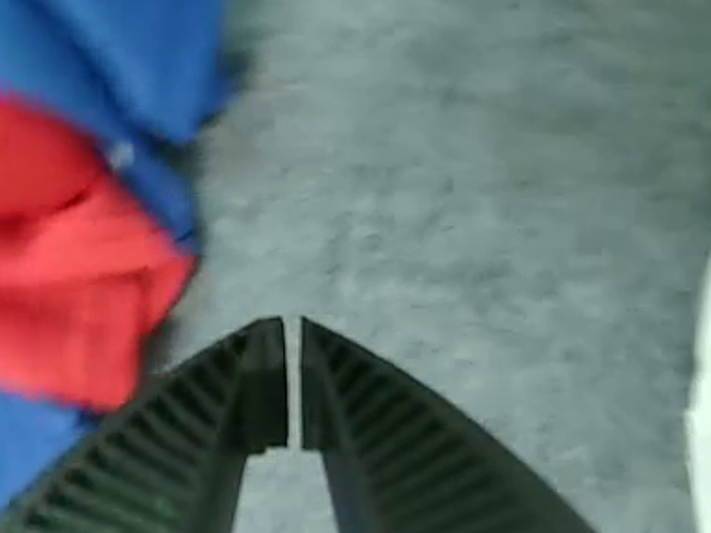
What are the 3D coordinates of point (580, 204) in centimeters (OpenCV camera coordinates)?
(6.3, -1.8, 23.6)

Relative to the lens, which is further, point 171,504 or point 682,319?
point 682,319

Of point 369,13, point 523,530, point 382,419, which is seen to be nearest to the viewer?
point 523,530

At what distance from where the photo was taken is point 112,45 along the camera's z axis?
0.651 ft

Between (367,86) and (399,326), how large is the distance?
70 millimetres

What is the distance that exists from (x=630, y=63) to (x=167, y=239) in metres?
0.14

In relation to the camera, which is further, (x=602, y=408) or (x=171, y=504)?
(x=602, y=408)

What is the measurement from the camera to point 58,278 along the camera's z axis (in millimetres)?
215

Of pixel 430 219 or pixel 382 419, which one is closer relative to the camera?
pixel 382 419

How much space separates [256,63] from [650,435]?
154 mm

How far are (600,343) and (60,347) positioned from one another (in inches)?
5.87

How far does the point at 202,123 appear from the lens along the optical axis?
240mm

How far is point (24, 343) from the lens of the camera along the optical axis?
0.22 metres

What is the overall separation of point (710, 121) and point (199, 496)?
19.0 centimetres

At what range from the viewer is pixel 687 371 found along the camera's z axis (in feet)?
0.79

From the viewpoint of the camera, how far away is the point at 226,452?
107mm

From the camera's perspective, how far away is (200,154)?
0.24 m

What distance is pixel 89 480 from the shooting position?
0.313 feet

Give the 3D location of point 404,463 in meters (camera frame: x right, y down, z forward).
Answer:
(0.006, 0.023, 0.100)

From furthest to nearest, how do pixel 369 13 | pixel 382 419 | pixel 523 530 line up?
1. pixel 369 13
2. pixel 382 419
3. pixel 523 530

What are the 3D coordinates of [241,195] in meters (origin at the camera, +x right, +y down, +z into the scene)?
(-0.033, -0.021, 0.242)

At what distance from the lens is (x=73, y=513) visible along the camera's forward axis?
0.09m

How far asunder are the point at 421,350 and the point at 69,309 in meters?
0.10
